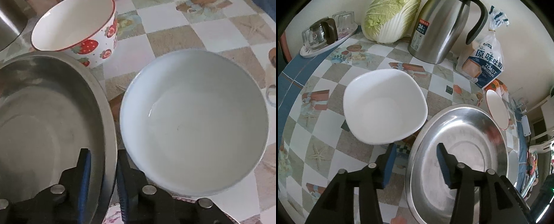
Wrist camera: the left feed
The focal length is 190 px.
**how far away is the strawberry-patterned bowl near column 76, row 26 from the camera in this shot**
around 24.1 cm

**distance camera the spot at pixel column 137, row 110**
around 14.7 cm

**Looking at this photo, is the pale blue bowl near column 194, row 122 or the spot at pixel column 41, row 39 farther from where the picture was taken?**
the spot at pixel column 41, row 39

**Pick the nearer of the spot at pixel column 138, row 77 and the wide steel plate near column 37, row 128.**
the spot at pixel column 138, row 77

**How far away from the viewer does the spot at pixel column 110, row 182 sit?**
around 10.7 cm

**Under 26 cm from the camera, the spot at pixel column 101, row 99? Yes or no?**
yes

